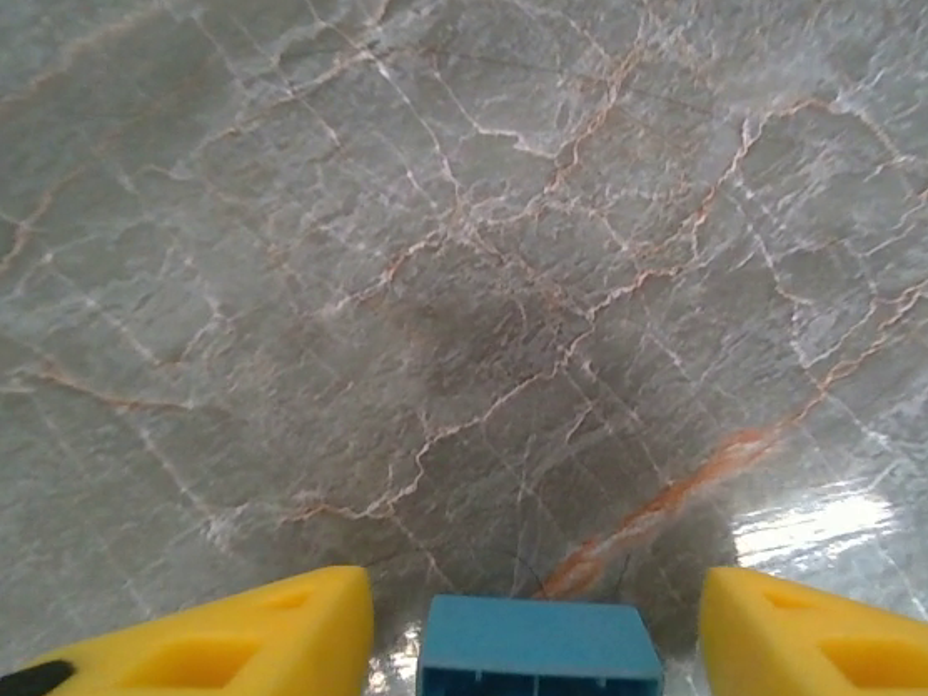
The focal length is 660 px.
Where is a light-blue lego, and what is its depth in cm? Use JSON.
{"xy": [534, 675], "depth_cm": 8.5}
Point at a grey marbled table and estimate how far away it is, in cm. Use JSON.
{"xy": [501, 254], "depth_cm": 10.2}
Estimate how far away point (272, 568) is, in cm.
10.4
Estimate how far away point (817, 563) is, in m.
0.108
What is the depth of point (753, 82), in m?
0.101
